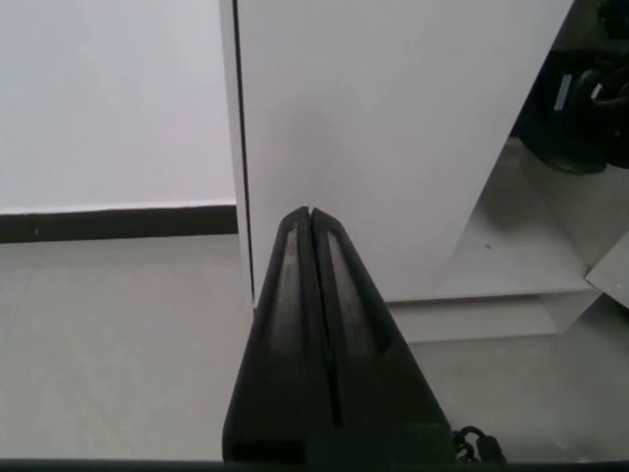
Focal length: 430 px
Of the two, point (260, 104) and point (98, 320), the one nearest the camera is point (260, 104).
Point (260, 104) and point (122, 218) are 43.1 centimeters apart.
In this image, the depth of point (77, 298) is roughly 59.1 centimeters.
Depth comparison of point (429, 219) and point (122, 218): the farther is point (122, 218).
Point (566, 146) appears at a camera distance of 39.0 centimeters.
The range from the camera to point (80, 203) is 61.1 centimeters.
